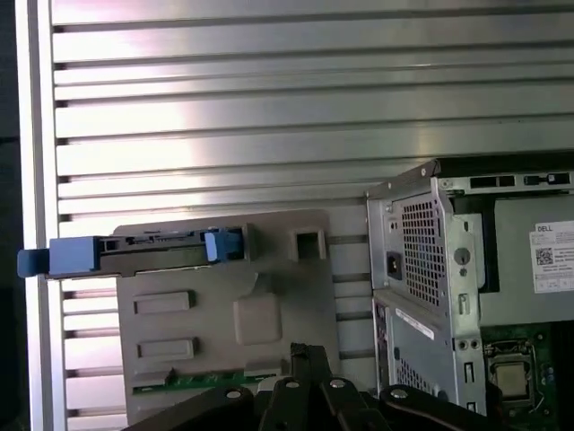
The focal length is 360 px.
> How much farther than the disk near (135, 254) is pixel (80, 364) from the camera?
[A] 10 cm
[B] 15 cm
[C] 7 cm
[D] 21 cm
[B]
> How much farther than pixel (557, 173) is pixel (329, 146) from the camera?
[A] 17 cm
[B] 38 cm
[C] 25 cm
[A]
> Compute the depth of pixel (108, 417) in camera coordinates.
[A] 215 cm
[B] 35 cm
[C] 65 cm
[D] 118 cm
[B]
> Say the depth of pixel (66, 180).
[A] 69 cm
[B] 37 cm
[B]
